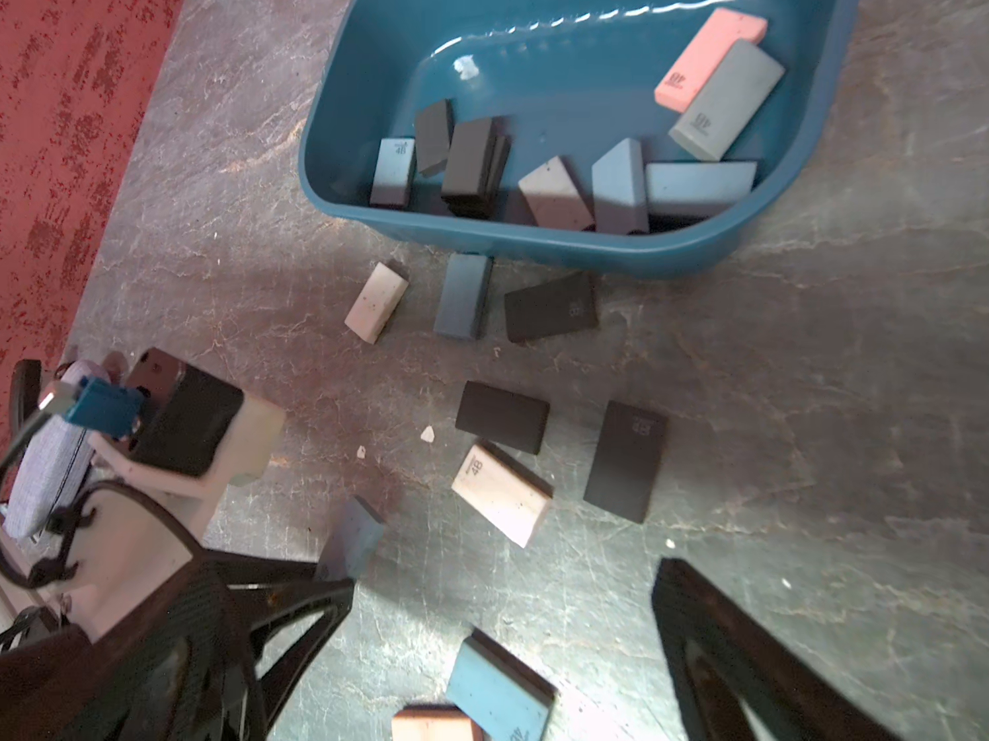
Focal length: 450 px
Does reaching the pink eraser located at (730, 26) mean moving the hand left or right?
Right.
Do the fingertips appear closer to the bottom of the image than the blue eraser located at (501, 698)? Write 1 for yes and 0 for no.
0.
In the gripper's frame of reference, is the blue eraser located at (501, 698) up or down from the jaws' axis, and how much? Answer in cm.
13.3 centimeters down.
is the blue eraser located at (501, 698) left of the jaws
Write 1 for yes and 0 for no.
0
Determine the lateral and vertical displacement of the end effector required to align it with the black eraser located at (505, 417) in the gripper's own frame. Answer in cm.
3.5 centimeters to the right / 4.6 centimeters down.
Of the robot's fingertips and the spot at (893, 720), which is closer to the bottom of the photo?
The spot at (893, 720).
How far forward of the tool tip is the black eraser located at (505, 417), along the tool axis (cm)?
12.1 centimeters.
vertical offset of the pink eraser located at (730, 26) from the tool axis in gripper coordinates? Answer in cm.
11.7 centimeters up.
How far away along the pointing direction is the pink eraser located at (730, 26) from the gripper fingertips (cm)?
18.6 centimeters.
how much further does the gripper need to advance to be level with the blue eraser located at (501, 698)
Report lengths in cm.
4.7 centimeters.
